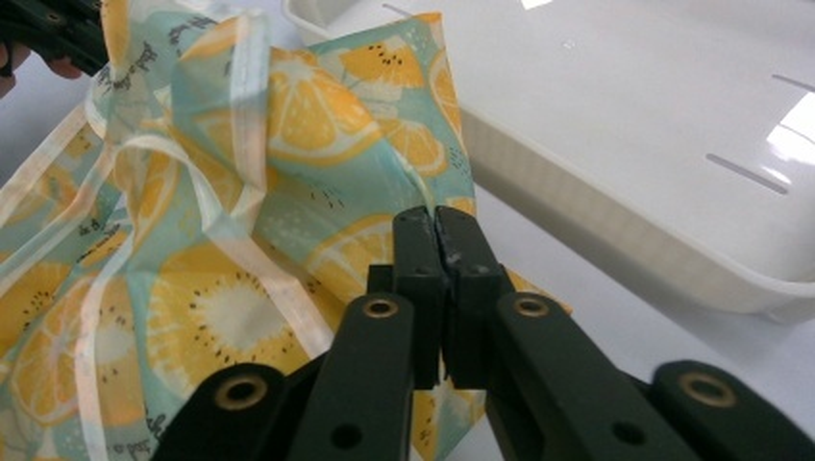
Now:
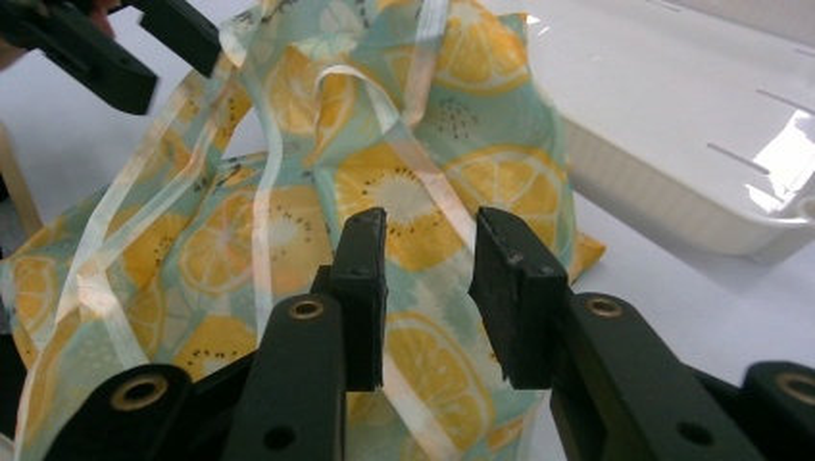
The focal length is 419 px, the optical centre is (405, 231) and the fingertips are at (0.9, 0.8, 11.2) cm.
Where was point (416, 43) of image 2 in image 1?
[232, 104]
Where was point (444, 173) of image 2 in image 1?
[303, 275]
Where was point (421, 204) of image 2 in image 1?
[267, 322]
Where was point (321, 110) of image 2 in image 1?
[143, 192]
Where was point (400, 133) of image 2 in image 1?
[227, 229]
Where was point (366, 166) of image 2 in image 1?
[194, 270]
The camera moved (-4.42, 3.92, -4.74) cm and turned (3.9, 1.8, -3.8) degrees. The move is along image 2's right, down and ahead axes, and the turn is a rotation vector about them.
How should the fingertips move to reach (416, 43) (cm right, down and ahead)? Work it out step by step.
Same point in image 1: (232, 104)
Lens distortion: small
Corrected for the turn = (232, 104) rotated by (-3.9, -1.8, 3.8) degrees = (228, 122)
Shift in x = 228 - 416 = -188 px
Pixels from centre = 228 - 405 = -177 px
Depth = (focal length * move right - pixels from centre * move ahead) / shift = (419 * (-4.42) - (-177) * (-4.74)) / (-188) = (-1851.98 - 838.98) / (-188) = -2690.96 / (-188) = 14.3 cm
Right of the camera = (x - centre x) * depth / focal length = (416 - 405) * 14.3 / 419 = 0.4 cm
Down from the camera = (y - centre y) * depth / focal length = (43 - 231) * 14.3 / 419 = -6.4 cm
Offset = (right, down, depth) - fingertips = (0.4, -6.4, 14.3) - (0.9, 0.8, 11.2) = (-0.5, -7.2, 3.1) cm
Between the fingers? no
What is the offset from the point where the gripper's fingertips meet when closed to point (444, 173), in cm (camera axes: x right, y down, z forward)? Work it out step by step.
Same point in image 1: (303, 275)
Lens distortion: small
Corrected for the turn = (303, 275) rotated by (-3.9, -1.8, 3.8) degrees = (284, 297)
Shift in x = 284 - 444 = -160 px
Pixels from centre = 284 - 405 = -121 px
Depth = (focal length * move right - pixels from centre * move ahead) / shift = (419 * (-4.42) - (-121) * (-4.74)) / (-160) = (-1851.98 - 573.54) / (-160) = -2425.52 / (-160) = 15.2 cm
Right of the camera = (x - centre x) * depth / focal length = (444 - 405) * 15.2 / 419 = 1.4 cm
Down from the camera = (y - centre y) * depth / focal length = (173 - 231) * 15.2 / 419 = -2.1 cm
Offset = (right, down, depth) - fingertips = (1.4, -2.1, 15.2) - (0.9, 0.8, 11.2) = (0.5, -2.9, 4.0) cm
Between the fingers? no
